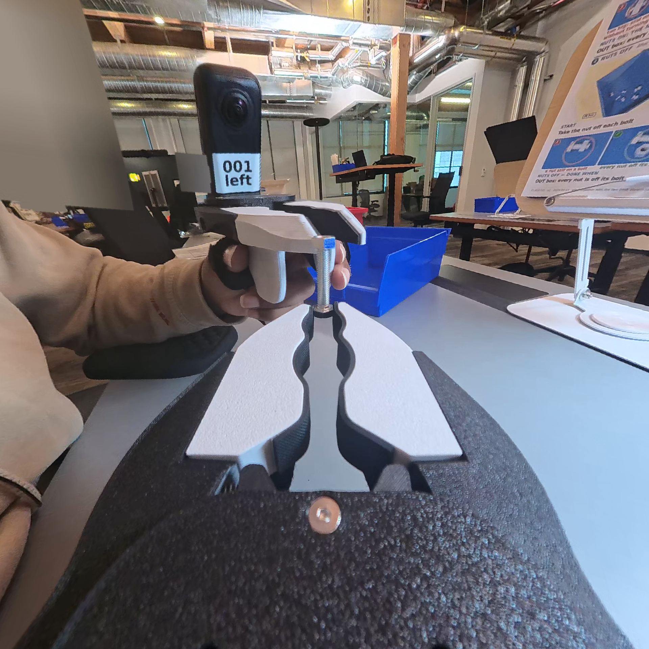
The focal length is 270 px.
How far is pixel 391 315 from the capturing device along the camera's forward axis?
17.45 inches

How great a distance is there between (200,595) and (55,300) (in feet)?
1.289

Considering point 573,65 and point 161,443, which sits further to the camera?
point 573,65

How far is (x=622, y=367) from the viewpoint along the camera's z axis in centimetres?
29.0

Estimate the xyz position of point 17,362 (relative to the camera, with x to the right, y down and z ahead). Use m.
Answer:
(-0.242, 0.030, 0.215)

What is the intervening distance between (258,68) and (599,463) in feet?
20.584

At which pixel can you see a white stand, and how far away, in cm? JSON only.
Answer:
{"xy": [579, 316], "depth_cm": 38.5}

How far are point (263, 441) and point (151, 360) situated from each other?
0.327 m

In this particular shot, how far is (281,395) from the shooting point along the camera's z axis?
7.9 cm

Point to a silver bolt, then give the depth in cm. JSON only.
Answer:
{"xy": [323, 273], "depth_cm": 12.3}

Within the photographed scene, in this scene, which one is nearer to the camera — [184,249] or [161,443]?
[161,443]

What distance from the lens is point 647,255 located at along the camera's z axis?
3254 mm

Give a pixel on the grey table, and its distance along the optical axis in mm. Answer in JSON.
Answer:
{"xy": [491, 386], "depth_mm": 276}

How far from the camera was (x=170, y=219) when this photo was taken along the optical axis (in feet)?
8.750

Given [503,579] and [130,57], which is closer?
[503,579]

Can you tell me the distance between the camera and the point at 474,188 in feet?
15.866

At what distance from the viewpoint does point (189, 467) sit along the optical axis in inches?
2.41

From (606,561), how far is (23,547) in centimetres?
33.5

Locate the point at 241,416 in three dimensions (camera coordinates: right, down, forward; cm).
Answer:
(-2.2, 2.4, 7.2)

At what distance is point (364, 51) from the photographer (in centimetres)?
422.0
